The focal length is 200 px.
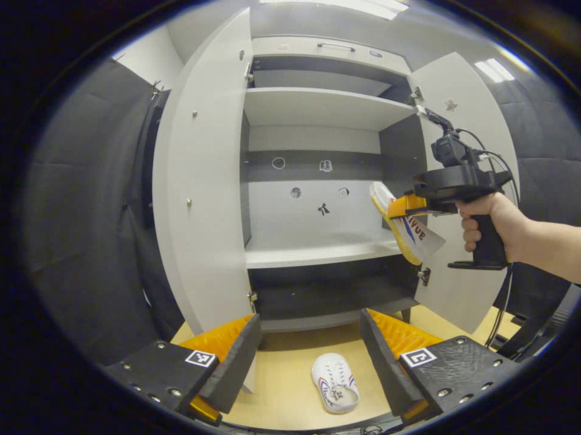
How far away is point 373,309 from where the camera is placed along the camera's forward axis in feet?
1.475

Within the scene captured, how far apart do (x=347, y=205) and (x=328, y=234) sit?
14.6 centimetres

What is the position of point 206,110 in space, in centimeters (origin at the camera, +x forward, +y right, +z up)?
(18.4, -10.6, 14.6)

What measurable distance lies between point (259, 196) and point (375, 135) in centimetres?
53.8

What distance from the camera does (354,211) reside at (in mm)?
704

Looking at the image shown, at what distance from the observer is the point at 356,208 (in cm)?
70.4

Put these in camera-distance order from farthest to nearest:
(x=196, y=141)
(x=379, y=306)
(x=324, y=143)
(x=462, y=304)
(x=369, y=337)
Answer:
(x=324, y=143) → (x=379, y=306) → (x=462, y=304) → (x=196, y=141) → (x=369, y=337)

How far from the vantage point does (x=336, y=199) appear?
2.274 feet

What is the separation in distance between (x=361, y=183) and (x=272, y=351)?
0.717m

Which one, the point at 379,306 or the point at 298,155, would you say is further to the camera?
the point at 298,155

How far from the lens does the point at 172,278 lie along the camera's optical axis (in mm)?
135

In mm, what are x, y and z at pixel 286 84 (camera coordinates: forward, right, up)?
(636, -36, 641)

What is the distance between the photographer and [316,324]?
414mm

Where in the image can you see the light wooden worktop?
(281, 387)

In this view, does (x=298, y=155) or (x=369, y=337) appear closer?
(x=369, y=337)

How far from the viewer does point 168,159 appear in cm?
12.6

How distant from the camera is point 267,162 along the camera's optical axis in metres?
0.657

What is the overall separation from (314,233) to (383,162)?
0.427 m
